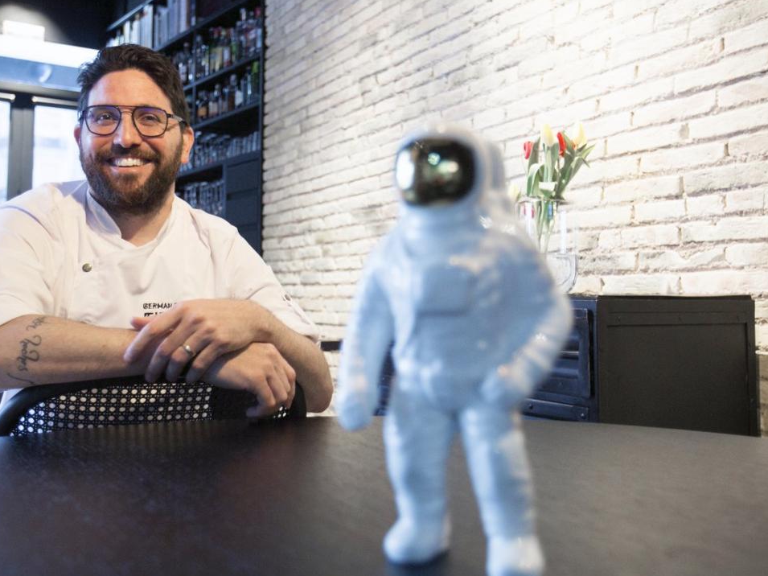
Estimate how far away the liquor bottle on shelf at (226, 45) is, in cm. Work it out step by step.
Edges: (225, 29), (224, 66)
Actual span ≈ 25.1 cm
Span in the image = sqrt((225 - 224)^2 + (66 - 29)^2) = 37 px
Focal length ≈ 720 px
Distance = focal length * actual span / span in the image = 720 * 25.1 / 37 = 488.4 cm
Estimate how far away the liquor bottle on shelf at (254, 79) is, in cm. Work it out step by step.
Edges: (254, 61), (253, 103)
Actual span ≈ 27.2 cm
Span in the image = sqrt((254 - 253)^2 + (103 - 61)^2) = 42 px
Distance = focal length * actual span / span in the image = 720 * 27.2 / 42 = 466.3 cm
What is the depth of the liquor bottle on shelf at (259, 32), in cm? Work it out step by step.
Edges: (258, 7), (258, 52)
Actual span ≈ 28.8 cm
Span in the image = 52 - 7 = 45 px
Distance = focal length * actual span / span in the image = 720 * 28.8 / 45 = 460.8 cm
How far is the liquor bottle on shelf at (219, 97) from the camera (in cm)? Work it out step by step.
Edges: (214, 86), (220, 114)
Actual span ≈ 19.8 cm
Span in the image = sqrt((220 - 214)^2 + (114 - 86)^2) = 29 px
Distance = focal length * actual span / span in the image = 720 * 19.8 / 29 = 491.6 cm
